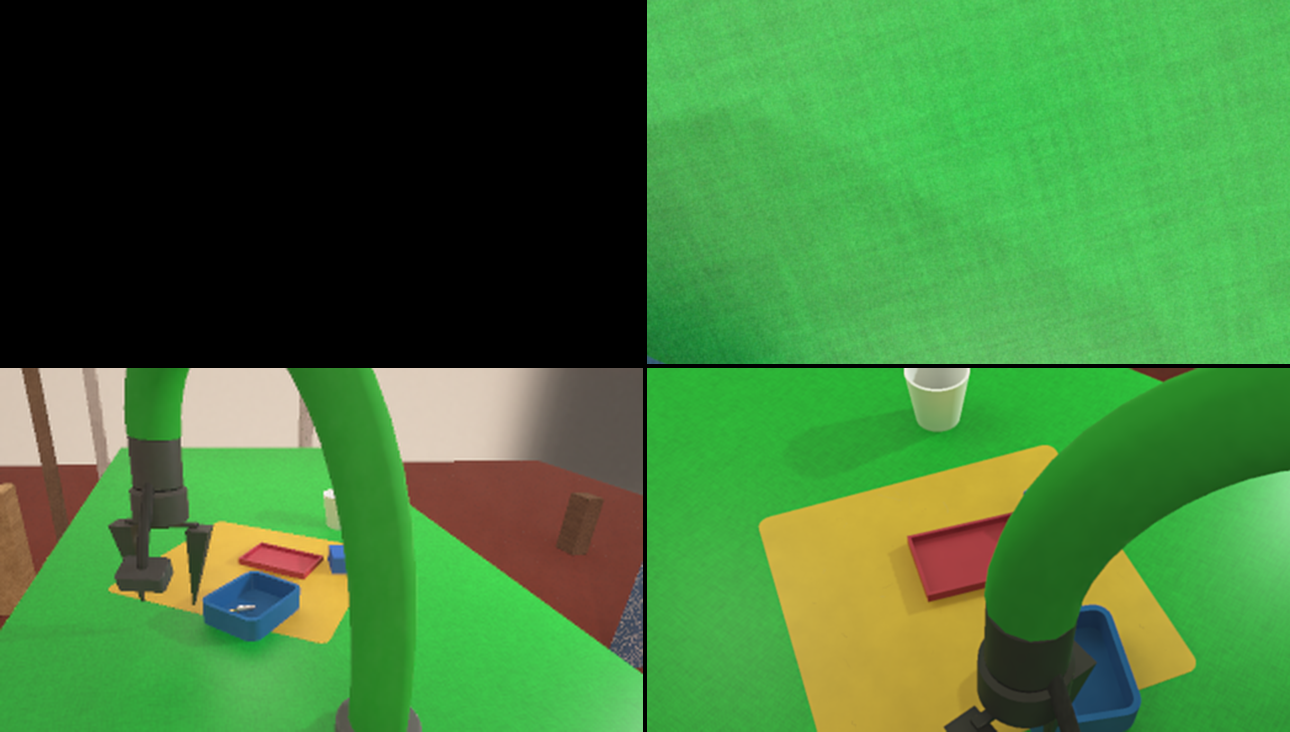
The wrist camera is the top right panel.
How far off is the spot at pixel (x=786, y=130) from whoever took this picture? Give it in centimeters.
10.1 centimeters.

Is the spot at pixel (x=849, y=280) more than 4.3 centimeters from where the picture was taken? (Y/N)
Y.

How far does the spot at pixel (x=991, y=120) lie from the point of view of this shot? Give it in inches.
3.9 inches.

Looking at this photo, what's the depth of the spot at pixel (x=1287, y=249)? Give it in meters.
0.100 meters.

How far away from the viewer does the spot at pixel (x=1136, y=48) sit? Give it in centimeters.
9.5 centimeters.

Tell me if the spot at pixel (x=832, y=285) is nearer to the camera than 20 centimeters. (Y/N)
Y.

